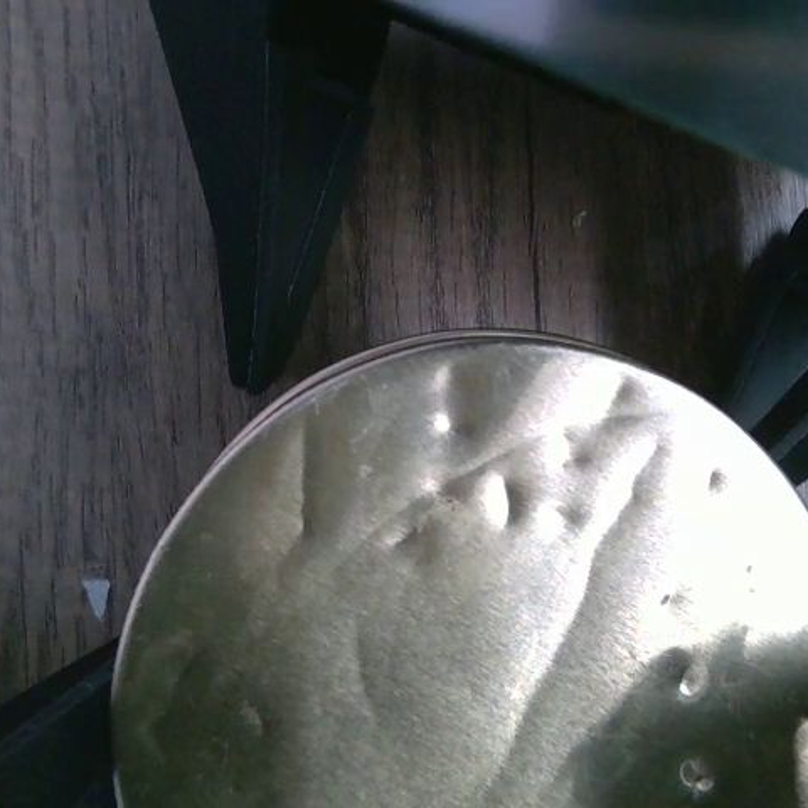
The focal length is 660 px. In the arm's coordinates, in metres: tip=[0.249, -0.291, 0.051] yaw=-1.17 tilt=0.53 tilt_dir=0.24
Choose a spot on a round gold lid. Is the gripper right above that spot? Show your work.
Round gold lid: pixel (490, 571)
Spot straight below the gripper: (499, 650)
Error right in the image ~ -0.003 m
Error up in the image ~ 0.015 m
Image right, in the arm's axes = (cos(yaw), sin(yaw)) = (cos(-1.17), sin(-1.17)) = (0.390, -0.921)
Image up, in the arm's axes = (-sin(yaw), cos(yaw)) = (0.921, 0.390)
Move = error right * image right + error up * image up = -0.003 * (0.390, -0.921) + 0.015 * (0.921, 0.390) = (0.013, 0.009) m
Target = tip + move = (0.249, -0.291) + (0.013, 0.009) = (0.262, -0.282) m
Length of the move = sqrt(0.013**2 + 0.009**2) = 0.016 m
Lined up (within 0.02 m)? 0.016 < 0.02, so yes
